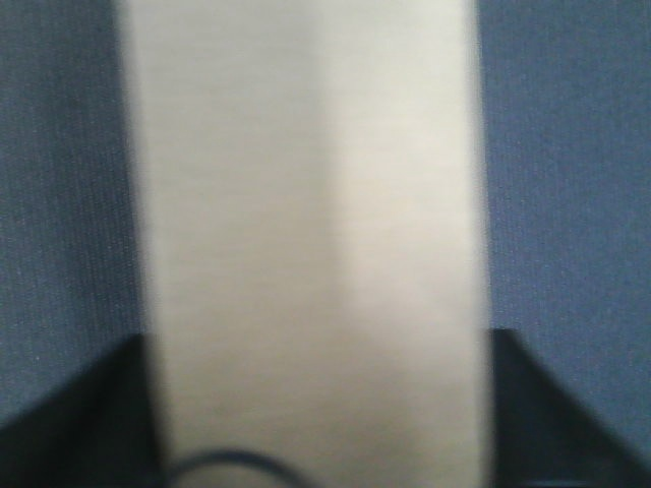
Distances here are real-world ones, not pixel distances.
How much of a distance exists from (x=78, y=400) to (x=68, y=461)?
1.1cm

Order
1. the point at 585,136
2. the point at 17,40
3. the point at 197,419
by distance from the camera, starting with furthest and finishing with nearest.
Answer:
the point at 585,136
the point at 17,40
the point at 197,419

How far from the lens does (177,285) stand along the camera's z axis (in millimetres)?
82

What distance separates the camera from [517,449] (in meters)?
0.072

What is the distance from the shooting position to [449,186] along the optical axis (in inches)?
3.33

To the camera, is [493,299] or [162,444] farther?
[493,299]

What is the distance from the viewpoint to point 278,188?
8.2 cm

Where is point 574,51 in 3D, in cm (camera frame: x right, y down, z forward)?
(11.8, -7.7, 23.1)

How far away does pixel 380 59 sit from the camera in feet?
0.271

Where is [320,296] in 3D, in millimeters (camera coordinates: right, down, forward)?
(1, 12, 81)

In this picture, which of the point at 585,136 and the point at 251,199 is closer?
the point at 251,199

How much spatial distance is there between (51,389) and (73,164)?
91mm

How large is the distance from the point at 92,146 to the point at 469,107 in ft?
0.578

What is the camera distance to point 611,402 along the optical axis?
0.804ft

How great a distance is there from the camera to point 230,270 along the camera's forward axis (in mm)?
82

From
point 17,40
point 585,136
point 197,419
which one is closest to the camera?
point 197,419

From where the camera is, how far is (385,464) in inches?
3.23

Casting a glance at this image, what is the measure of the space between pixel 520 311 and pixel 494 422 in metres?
0.171

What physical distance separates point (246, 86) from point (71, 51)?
16.4cm

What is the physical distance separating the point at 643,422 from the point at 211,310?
0.257 m

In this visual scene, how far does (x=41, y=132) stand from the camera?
21.2 centimetres

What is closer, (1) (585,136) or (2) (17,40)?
(2) (17,40)

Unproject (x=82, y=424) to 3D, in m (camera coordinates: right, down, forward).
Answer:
(-0.034, 0.030, 0.075)
